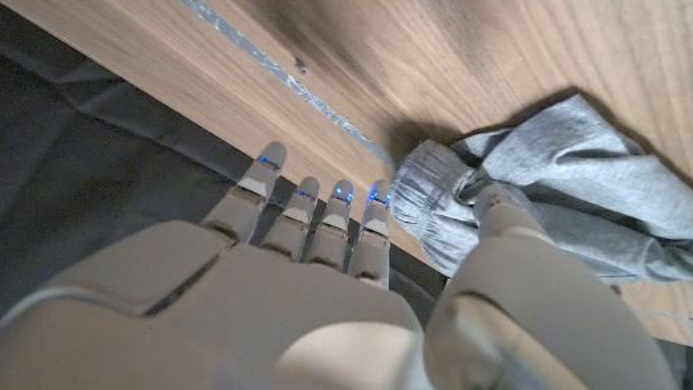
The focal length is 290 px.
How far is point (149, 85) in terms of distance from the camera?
393mm

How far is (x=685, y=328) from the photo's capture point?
1.547 feet

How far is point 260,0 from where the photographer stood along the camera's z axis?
19.6 cm

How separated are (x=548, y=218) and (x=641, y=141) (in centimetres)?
7.4

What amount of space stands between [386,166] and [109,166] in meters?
0.37

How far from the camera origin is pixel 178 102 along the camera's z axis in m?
0.41

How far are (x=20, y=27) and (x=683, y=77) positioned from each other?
61.0cm

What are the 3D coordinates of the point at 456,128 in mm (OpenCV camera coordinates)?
(90, -51, 238)

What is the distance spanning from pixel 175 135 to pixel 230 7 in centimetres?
29.2

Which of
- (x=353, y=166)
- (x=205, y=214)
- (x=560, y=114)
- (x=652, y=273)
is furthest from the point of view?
(x=205, y=214)

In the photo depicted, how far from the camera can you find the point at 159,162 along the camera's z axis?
430mm

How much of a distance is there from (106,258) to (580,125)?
0.22 m

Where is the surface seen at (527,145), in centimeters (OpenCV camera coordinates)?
(12.0, -3.1, 19.3)

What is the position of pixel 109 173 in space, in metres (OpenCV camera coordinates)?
(-0.317, -0.027, 0.396)

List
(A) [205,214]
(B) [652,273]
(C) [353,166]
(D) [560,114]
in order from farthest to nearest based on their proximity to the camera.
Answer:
(A) [205,214], (C) [353,166], (B) [652,273], (D) [560,114]

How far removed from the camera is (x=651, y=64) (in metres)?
0.14

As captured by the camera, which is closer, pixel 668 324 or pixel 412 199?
pixel 412 199

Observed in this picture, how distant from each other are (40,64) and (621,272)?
644mm

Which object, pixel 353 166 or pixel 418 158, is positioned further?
pixel 353 166

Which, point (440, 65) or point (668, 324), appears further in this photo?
point (668, 324)

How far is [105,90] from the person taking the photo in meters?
0.40

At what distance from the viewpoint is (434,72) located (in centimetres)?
19.7

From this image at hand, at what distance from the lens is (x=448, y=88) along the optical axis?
20.5 cm
